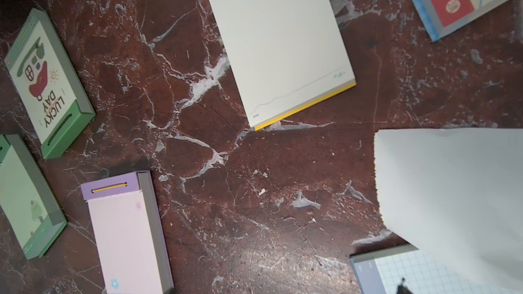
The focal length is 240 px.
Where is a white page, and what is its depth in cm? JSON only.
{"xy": [504, 201], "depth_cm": 15.0}
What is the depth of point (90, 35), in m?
0.279
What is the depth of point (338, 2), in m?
0.183
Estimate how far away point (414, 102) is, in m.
0.173
